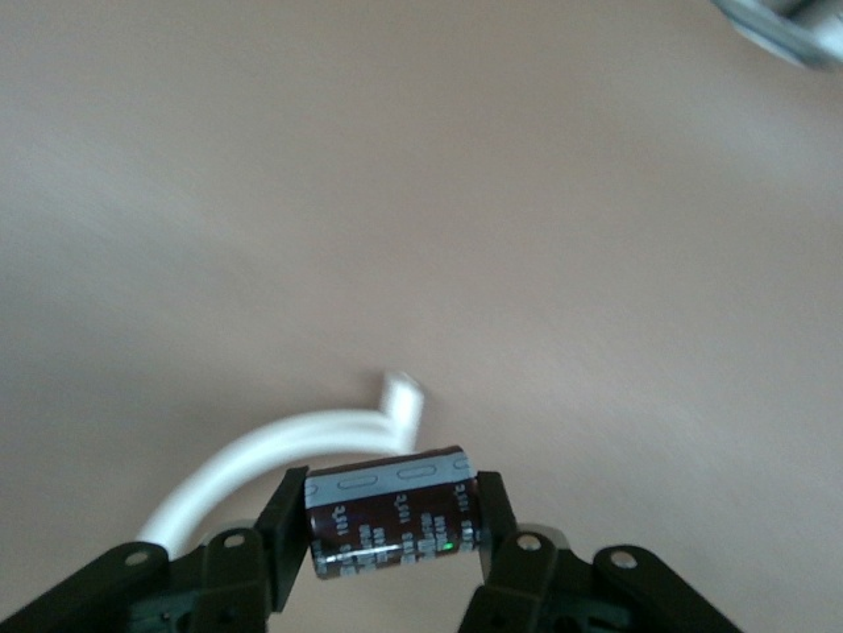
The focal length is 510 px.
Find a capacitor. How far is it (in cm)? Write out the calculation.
Position in the image: (390, 512)
Edge pixels: (309, 527), (479, 497)
Span in the image = sqrt((479 - 309)^2 + (527 - 497)^2) = 173 px
Real span ≈ 4.7 cm
Depth = focal length * real span / span in the image = 510 * 4.7 / 173 = 13.9 cm
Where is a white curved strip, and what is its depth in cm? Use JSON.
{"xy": [264, 456], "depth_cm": 18.4}
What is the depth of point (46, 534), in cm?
19.4
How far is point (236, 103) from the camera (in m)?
0.211
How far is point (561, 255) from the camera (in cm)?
22.8
